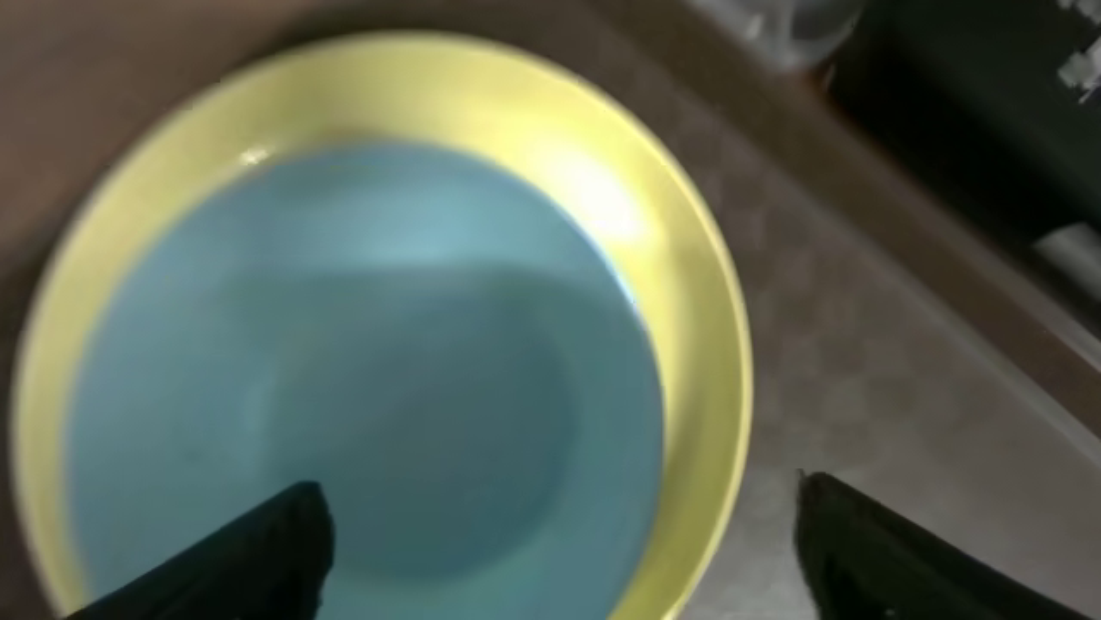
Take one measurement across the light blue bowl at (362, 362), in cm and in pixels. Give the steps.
Physical size: about 16.1 cm
Edge pixels: (79, 381), (658, 381)
Size in pixels = 658 - 79 = 579 px
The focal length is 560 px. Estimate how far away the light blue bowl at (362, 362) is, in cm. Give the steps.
Depth = focal length * physical size / size in pixels = 560 * 16.1 / 579 = 15.6 cm
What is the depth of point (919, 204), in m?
0.156
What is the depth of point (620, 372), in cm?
16.2
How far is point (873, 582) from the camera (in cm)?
6.4
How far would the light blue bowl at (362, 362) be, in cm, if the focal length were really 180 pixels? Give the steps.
Depth = focal length * physical size / size in pixels = 180 * 16.1 / 579 = 5.0 cm
